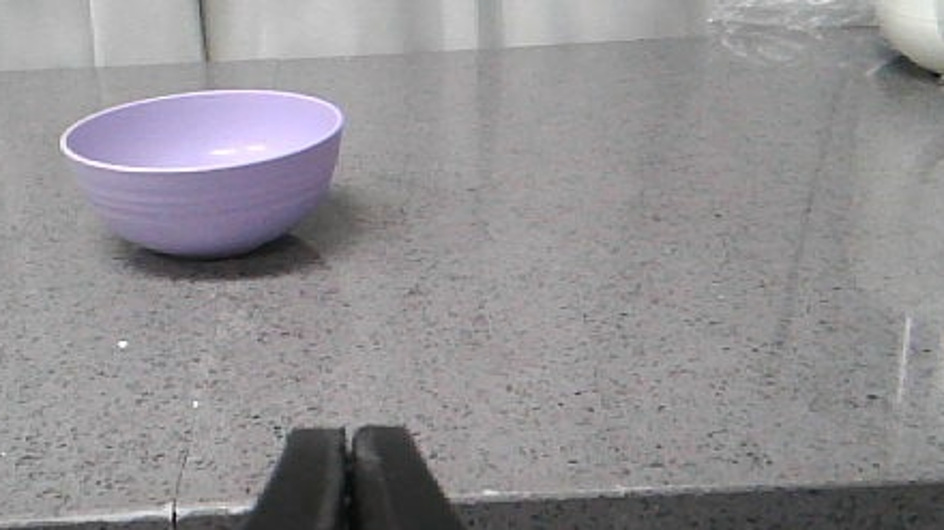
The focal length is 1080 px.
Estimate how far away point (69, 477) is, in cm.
34.5
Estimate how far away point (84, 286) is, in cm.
48.4
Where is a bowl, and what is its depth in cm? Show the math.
Pixel: (192, 172)
Edges: (74, 173), (331, 173)
Apparent span = 331 - 74 = 257 px
True span: about 11.3 cm
Distance from the camera = focal length * true span / apparent span = 1080 * 11.3 / 257 = 47.5 cm
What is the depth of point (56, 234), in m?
0.547
